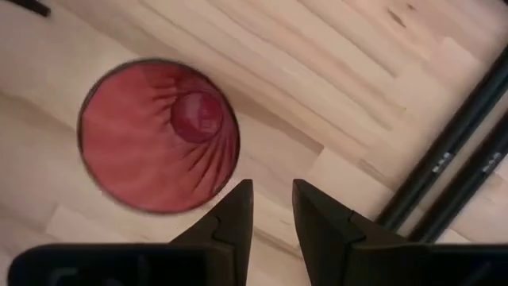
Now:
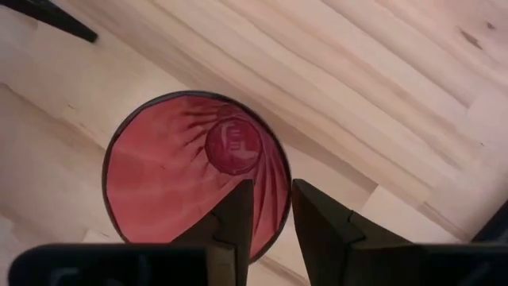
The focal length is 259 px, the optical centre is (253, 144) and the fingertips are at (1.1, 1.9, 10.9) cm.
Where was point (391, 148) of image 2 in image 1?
[334, 114]
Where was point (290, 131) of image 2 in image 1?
[244, 101]
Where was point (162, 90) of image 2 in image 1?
[122, 61]
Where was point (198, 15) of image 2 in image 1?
out of view
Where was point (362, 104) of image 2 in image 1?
[308, 75]
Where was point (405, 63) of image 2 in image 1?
[343, 39]
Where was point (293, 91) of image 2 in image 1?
[247, 64]
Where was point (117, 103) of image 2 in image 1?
[75, 78]
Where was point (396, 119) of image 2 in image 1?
[337, 88]
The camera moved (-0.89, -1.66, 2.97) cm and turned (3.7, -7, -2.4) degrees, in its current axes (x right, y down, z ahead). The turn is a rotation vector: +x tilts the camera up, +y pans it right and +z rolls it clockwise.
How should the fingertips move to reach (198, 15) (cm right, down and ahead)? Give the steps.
Match in image 1: out of view, so can't triangulate
Depth by eye ≈ 26.5 cm
Right of the camera = (x − centre x) × depth / focal length = (198 − 253) × 26.5 / 259 = -5.6 cm
Down from the camera = (y − centre y) × depth / focal length = (15 − 144) × 26.5 / 259 = -13.2 cm
Offset = (right, down, depth) − fingertips = (-5.6, -13.2, 26.5) − (1.1, 1.9, 10.9) = (-6.7, -15.1, 15.6) cm
Would the fingertips close on that exact spot? no
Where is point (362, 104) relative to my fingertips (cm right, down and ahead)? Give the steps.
Match in image 1: (308, 75)
Lens distortion: small
Corrected for the turn = (308, 75) rotated by (-3.7, 7, 2.4) degrees = (344, 94)
Shift in x = 344 − 362 = -18 px
Pixels from centre = 344 − 253 = 91 px
Depth = (focal length × move right − pixels from centre × move ahead) / shift = (259 × (-0.89) − 91 × 2.97) / (-18) = (-230.51 − 270.27) / (-18) = -500.78 / (-18) = 27.8 cm
Right of the camera = (x − centre x) × depth / focal length = (362 − 253) × 27.8 / 259 = 11.7 cm
Down from the camera = (y − centre y) × depth / focal length = (104 − 144) × 27.8 / 259 = -4.3 cm
Offset = (right, down, depth) − fingertips = (11.7, -4.3, 27.8) − (1.1, 1.9, 10.9) = (10.6, -6.2, 16.9) cm
Would the fingertips close on that exact spot? no
